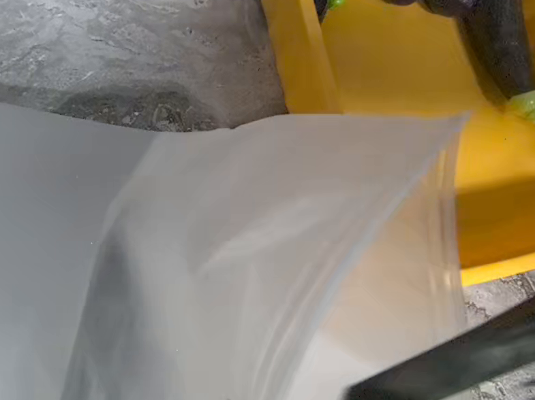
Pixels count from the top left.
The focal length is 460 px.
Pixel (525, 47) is 0.034 meters above the work surface.
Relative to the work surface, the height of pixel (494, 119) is 0.000 meters.
